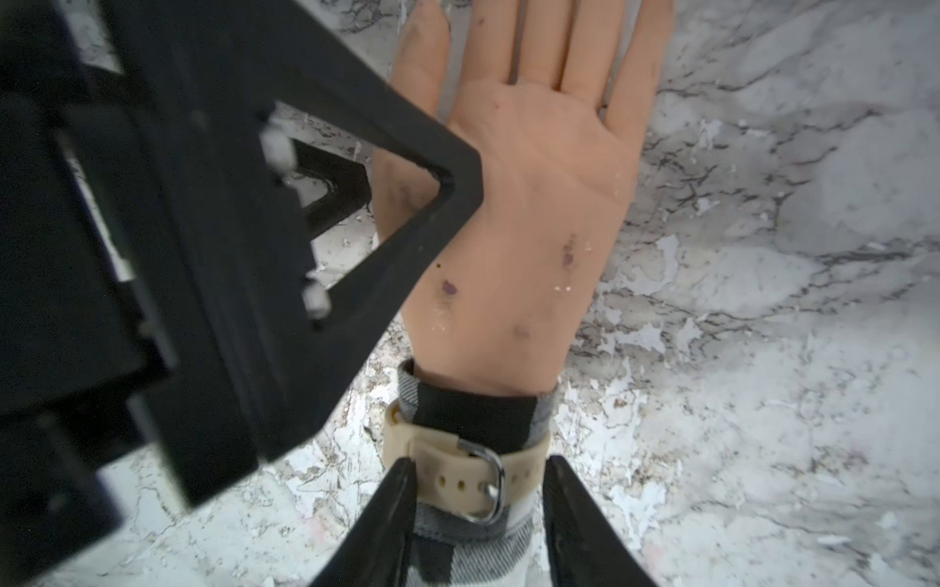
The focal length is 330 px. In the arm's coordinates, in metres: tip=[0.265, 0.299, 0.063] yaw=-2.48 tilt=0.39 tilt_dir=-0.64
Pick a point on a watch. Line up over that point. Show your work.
Watch: pixel (447, 477)
Going straight down, the gripper lands at: (487, 398)
Gap right in the image ~ -0.008 m
Gap up in the image ~ 0.000 m
Image right, in the arm's axes = (cos(yaw), sin(yaw)) = (cos(-2.48), sin(-2.48)) = (-0.789, -0.614)
Image up, in the arm's axes = (-sin(yaw), cos(yaw)) = (0.614, -0.789)
Move = gap right * image right + gap up * image up = -0.008 * (-0.789, -0.614) + 0.000 * (0.614, -0.789) = (0.006, 0.005) m
New position = tip + move = (0.265, 0.299) + (0.006, 0.005) = (0.271, 0.304) m
Distance to move = sqrt(0.006**2 + 0.005**2) = 0.008 m
Lined up before the move (within 0.02 m)? 0.008 < 0.02, so yes
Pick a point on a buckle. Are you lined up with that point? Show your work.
Buckle: pixel (491, 483)
Going straight down, the gripper lands at: (487, 398)
Gap right in the image ~ 0.005 m
Gap up in the image ~ -0.001 m
Image right, in the arm's axes = (cos(yaw), sin(yaw)) = (cos(-2.48), sin(-2.48)) = (-0.789, -0.614)
Image up, in the arm's axes = (-sin(yaw), cos(yaw)) = (0.614, -0.789)
Move = gap right * image right + gap up * image up = 0.005 * (-0.789, -0.614) + (-0.001) * (0.614, -0.789) = (-0.005, -0.002) m
New position = tip + move = (0.265, 0.299) + (-0.005, -0.002) = (0.260, 0.297) m
Distance to move = sqrt((-0.005)**2 + (-0.002)**2) = 0.005 m
Lined up (within 0.02 m)? 0.005 < 0.02, so yes
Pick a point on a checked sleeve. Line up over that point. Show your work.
Checked sleeve: pixel (473, 411)
Going straight down, the gripper lands at: (487, 398)
Gap right in the image ~ -0.001 m
Gap up in the image ~ 0.016 m (as if seen from straight overhead; perspective puts the point's pixel below the landing spot)
Image right, in the arm's axes = (cos(yaw), sin(yaw)) = (cos(-2.48), sin(-2.48)) = (-0.789, -0.614)
Image up, in the arm's axes = (-sin(yaw), cos(yaw)) = (0.614, -0.789)
Move = gap right * image right + gap up * image up = -0.001 * (-0.789, -0.614) + 0.016 * (0.614, -0.789) = (0.011, -0.012) m
New position = tip + move = (0.265, 0.299) + (0.011, -0.012) = (0.276, 0.287) m
Distance to move = sqrt(0.011**2 + (-0.012)**2) = 0.016 m
Lined up before the move (within 0.02 m)? 0.016 < 0.02, so yes
